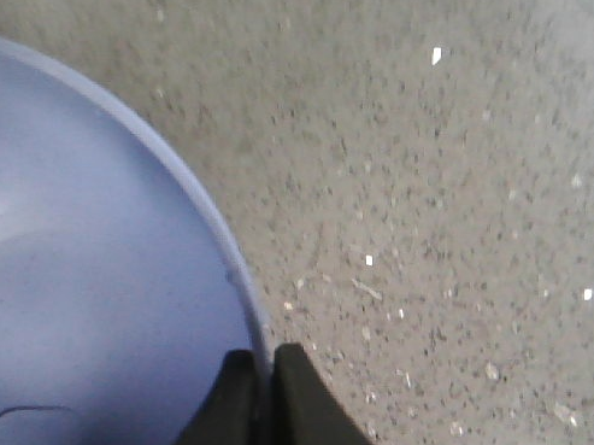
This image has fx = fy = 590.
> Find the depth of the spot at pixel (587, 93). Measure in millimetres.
Around 297 millimetres.
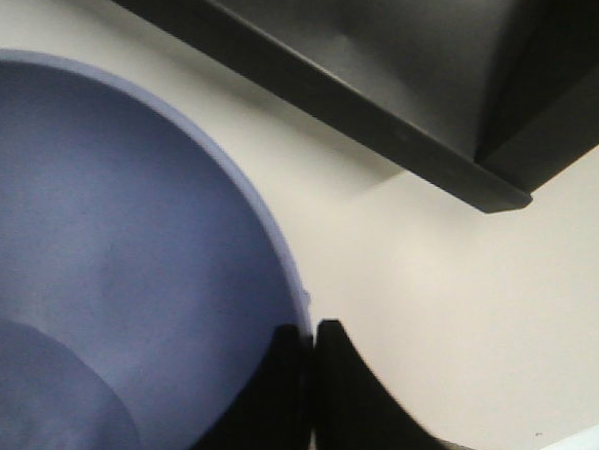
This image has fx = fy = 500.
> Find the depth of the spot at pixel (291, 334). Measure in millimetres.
Around 105 millimetres.
